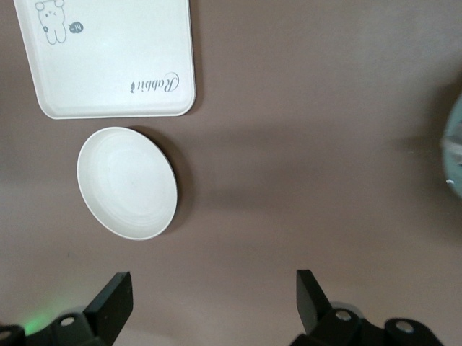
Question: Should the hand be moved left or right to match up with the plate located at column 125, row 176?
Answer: left

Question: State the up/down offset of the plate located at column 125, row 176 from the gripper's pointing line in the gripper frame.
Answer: 17 mm up

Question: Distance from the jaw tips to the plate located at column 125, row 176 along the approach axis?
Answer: 328 mm

